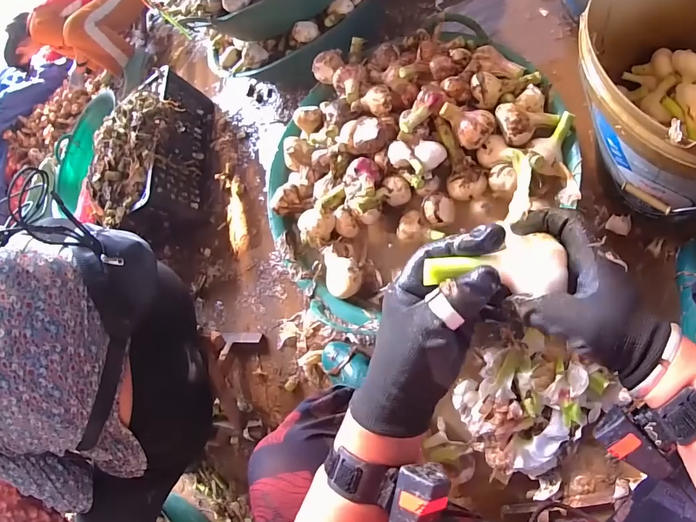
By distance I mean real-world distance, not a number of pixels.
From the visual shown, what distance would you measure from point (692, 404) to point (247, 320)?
0.864 metres

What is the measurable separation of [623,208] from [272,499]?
68.1 cm

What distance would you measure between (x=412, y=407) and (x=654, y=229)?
0.580 m

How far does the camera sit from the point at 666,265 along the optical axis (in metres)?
0.537

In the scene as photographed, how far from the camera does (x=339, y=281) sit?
62.6 centimetres

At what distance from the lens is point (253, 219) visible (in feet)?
3.207

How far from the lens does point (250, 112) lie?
1.084m

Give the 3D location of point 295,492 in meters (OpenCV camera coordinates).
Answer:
(-0.058, 0.202, 0.321)

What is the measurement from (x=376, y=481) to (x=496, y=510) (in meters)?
0.508

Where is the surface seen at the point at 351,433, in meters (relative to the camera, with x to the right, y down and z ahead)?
(-0.002, 0.123, 0.278)

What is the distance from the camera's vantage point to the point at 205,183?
3.556 ft

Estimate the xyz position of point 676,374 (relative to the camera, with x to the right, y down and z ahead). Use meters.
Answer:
(0.203, 0.078, 0.192)

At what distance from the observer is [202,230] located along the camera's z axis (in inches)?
41.62

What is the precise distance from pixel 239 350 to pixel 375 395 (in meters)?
0.702

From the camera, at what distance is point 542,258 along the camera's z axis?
0.826ft

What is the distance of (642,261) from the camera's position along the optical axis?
0.560m

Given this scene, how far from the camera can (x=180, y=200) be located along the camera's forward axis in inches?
38.63
